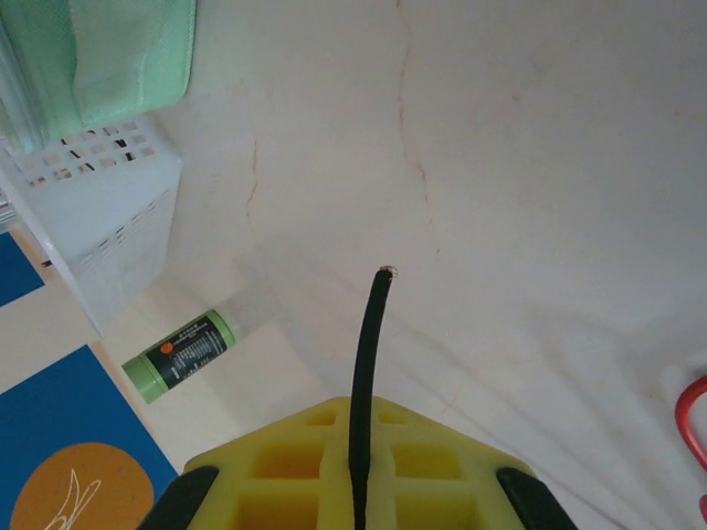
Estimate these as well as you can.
Question: Determine the additional camera distance of pixel x=250, y=314 over pixel x=555, y=210. Give it in millimeters.
Answer: 271 millimetres

Question: distance from pixel x=555, y=210 to pixel x=169, y=477? Give it in millimeters.
Answer: 673 millimetres

Question: Pixel x=654, y=169 is how far from the camera? Give it in millimeters.
Answer: 97 millimetres

Question: Depth to pixel x=217, y=235, please. Give it in millimeters.
Answer: 346 millimetres

Question: Give me the range from the camera to pixel x=252, y=126. Give it in millimeters.
Answer: 218 millimetres

Question: Quick one: depth of pixel x=169, y=477? Give it in millimeters.
Answer: 619 millimetres

